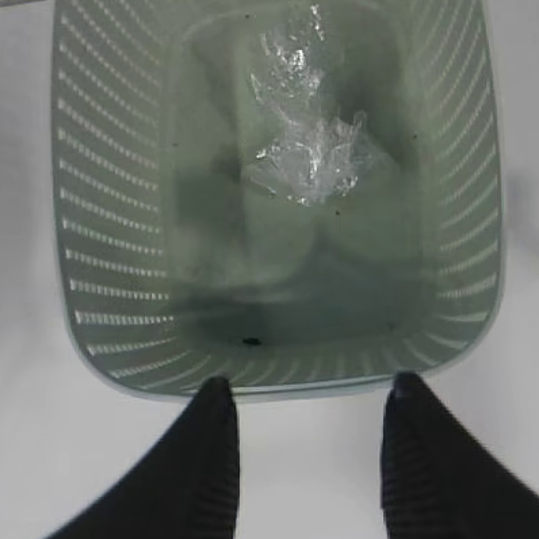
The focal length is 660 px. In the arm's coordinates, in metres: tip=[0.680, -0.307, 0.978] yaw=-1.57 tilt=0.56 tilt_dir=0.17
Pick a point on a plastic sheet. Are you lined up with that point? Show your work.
Plastic sheet: pixel (308, 138)
Going straight down, the gripper lands at: (334, 367)
Offset right in the image ≈ -0.012 m
Offset up in the image ≈ 0.094 m
Image right, in the arm's axes = (cos(yaw), sin(yaw)) = (cos(-1.57), sin(-1.57)) = (0.001, -1.000)
Image up, in the arm's axes = (-sin(yaw), cos(yaw)) = (1.000, 0.001)
Move = offset right × image right + offset up × image up = -0.012 × (0.001, -1.000) + 0.094 × (1.000, 0.001) = (0.094, 0.012) m
Goal = tip + move = (0.680, -0.307) + (0.094, 0.012) = (0.774, -0.295) m
Distance to move = √(0.094² + 0.012²) = 0.095 m
Lined up (within 0.02 m)? 0.095 ≥ 0.02, so no
